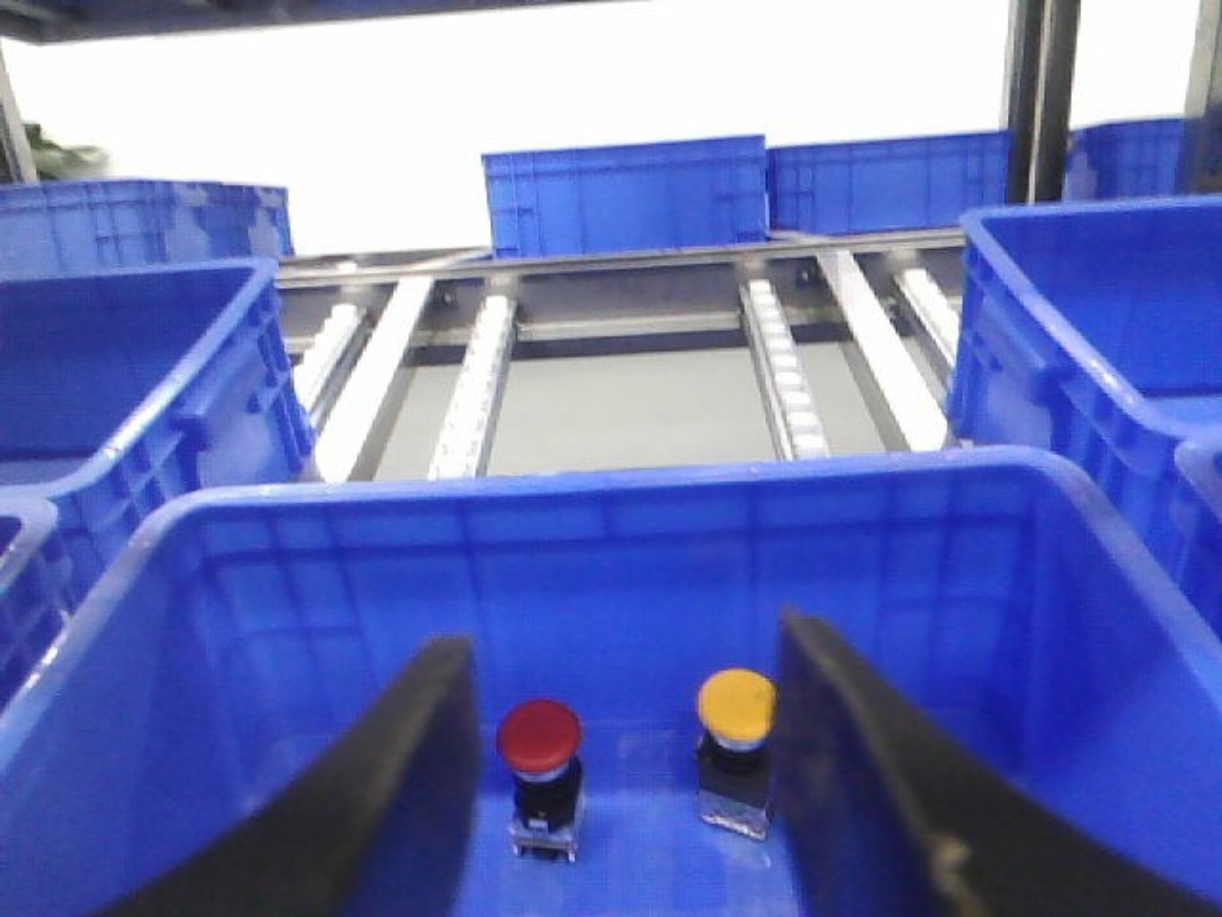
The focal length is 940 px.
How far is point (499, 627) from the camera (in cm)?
48.6
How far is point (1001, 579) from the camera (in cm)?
46.6
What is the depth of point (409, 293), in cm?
107.7
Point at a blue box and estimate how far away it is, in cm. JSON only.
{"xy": [913, 182], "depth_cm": 179.8}
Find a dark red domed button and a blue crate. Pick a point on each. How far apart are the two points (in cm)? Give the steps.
Dark red domed button: at (541, 730), depth: about 43.0 cm
Blue crate: at (694, 191), depth: about 145.1 cm
Offset in the image plane: about 53.7 cm
Depth offset = 145.1 - 43.0 = 102.1 cm
Distance = sqrt(offset in the image plane^2 + depth offset^2) = sqrt(53.7^2 + 102.1^2) = 115.4 cm
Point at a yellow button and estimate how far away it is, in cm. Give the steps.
Position in the image: (736, 702)
Edges: (736, 669), (736, 740)
Span in the image = 740 - 669 = 71 px
Actual span: about 3.5 cm
Distance from the camera = focal length * actual span / span in the image = 940 * 3.5 / 71 = 46.3 cm
